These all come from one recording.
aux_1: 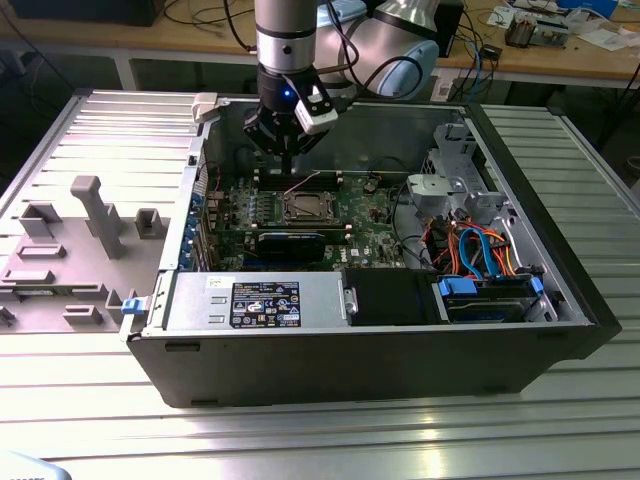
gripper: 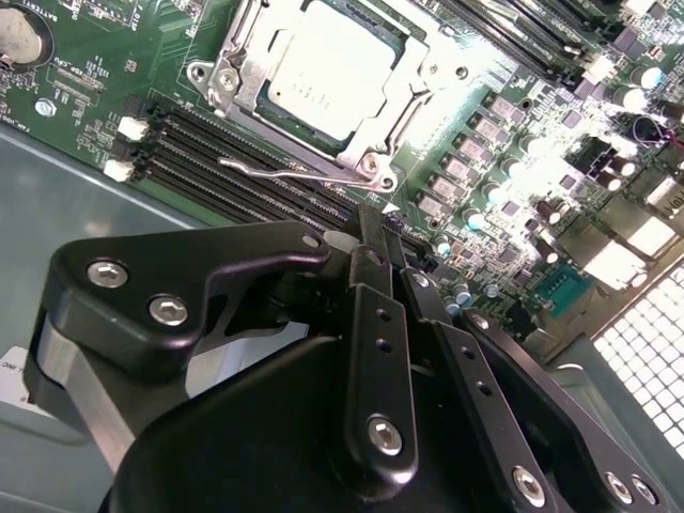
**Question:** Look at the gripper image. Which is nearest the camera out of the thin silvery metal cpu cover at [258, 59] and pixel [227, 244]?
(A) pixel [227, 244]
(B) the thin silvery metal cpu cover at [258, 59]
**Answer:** A

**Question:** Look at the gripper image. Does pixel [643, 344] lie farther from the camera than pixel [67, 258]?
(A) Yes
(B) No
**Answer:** A

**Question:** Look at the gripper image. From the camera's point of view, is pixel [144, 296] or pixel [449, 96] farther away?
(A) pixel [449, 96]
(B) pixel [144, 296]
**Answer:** A

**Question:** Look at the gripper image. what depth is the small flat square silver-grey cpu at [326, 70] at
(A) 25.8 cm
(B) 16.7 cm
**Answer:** B

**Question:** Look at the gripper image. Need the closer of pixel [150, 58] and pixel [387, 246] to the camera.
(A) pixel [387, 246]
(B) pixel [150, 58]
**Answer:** A

